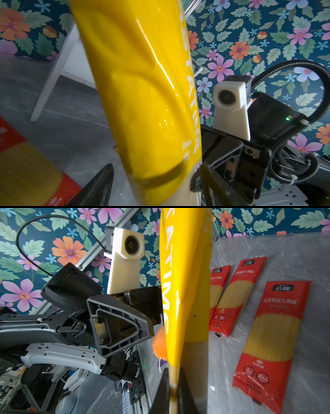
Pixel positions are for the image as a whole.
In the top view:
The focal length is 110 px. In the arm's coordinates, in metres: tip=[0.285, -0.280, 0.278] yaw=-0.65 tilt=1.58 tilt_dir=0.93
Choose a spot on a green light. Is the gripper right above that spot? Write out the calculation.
Green light: pixel (288, 118)
Where the gripper would land: (157, 170)
Error right in the image ≈ 0.142 m
Error up in the image ≈ 0.075 m
Image right, in the arm's axes = (cos(yaw), sin(yaw)) = (cos(-0.65), sin(-0.65)) = (0.796, -0.605)
Image up, in the arm's axes = (-sin(yaw), cos(yaw)) = (0.605, 0.796)
Move = error right * image right + error up * image up = 0.142 * (0.796, -0.605) + 0.075 * (0.605, 0.796) = (0.158, -0.026) m
Target = tip + move = (0.285, -0.280) + (0.158, -0.026) = (0.443, -0.306) m
Distance to move = sqrt(0.158^2 + (-0.026)^2) = 0.160 m
Lined up (within 0.02 m)? 0.160 >= 0.02, so no
